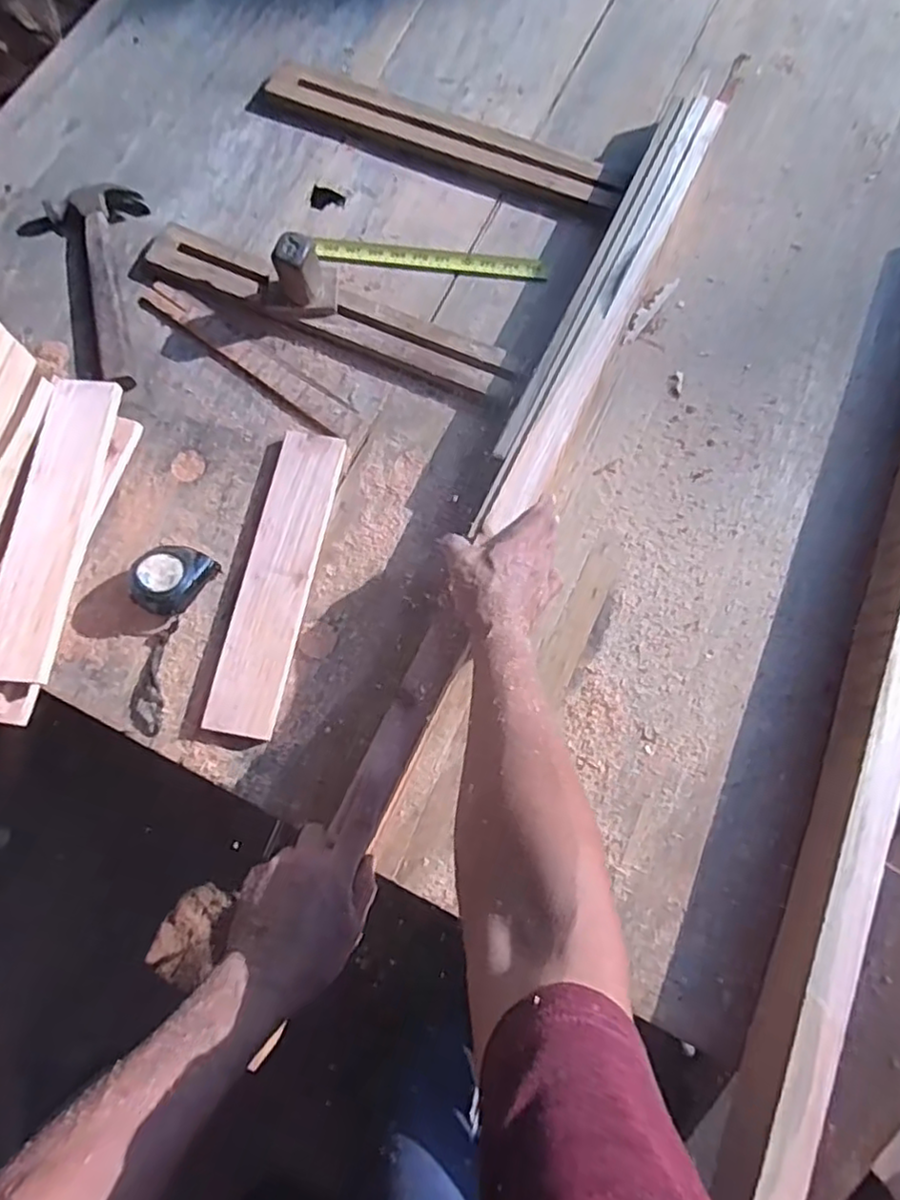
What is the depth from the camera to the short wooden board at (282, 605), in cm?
61.8
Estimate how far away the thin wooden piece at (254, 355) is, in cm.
69.2
